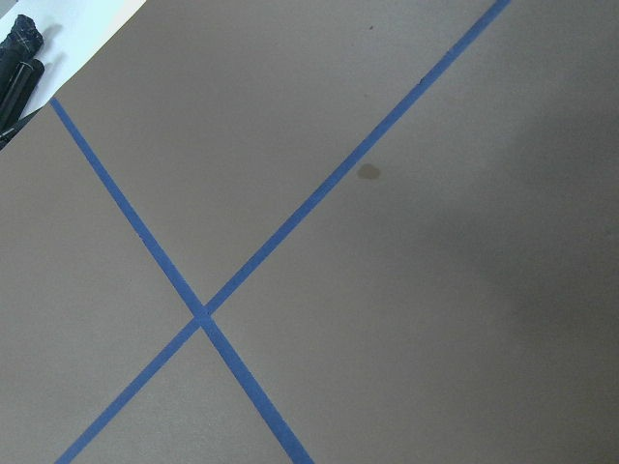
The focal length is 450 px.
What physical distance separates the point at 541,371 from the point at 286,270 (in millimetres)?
167

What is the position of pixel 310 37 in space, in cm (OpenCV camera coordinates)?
(0.1, -17.7, 40.3)

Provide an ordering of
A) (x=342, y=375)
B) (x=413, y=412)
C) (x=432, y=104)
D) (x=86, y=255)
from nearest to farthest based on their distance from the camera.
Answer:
(x=413, y=412) → (x=342, y=375) → (x=432, y=104) → (x=86, y=255)

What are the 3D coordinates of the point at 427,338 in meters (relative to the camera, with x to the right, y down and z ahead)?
(0.068, 0.060, 0.261)

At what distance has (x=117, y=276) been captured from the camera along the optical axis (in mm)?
383

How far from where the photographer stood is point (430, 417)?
0.244 metres

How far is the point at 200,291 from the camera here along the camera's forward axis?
13.41 inches

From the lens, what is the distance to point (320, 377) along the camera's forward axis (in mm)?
277

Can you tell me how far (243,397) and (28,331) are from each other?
0.236 metres

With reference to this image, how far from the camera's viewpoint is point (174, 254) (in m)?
0.366

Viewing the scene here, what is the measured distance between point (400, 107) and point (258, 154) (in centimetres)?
12.0

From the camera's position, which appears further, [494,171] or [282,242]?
[282,242]

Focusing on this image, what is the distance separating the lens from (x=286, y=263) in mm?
320

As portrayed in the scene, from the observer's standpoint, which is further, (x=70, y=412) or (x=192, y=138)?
(x=192, y=138)

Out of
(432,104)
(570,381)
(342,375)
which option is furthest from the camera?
(432,104)

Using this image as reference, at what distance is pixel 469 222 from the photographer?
27.8cm

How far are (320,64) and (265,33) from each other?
0.085m

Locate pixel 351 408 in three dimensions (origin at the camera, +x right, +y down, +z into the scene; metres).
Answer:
(0.024, 0.102, 0.263)

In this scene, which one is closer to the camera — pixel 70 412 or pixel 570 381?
pixel 570 381

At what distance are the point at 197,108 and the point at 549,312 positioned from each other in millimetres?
342

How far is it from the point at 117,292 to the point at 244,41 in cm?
26.5

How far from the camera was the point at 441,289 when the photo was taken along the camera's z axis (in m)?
0.269

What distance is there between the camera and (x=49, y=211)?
0.461 m
